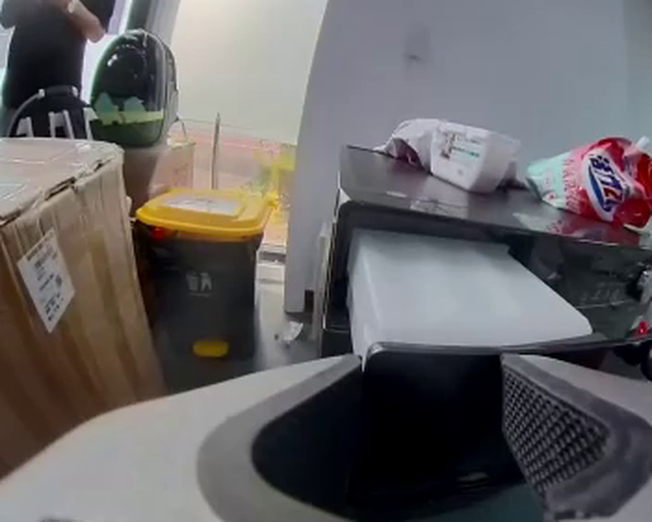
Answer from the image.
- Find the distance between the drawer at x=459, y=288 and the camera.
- 17.2 cm
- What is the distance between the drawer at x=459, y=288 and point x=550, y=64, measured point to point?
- 135.4 cm
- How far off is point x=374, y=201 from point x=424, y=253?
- 6.7 cm
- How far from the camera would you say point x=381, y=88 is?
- 91.4 cm
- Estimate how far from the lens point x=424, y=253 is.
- 20.9 cm
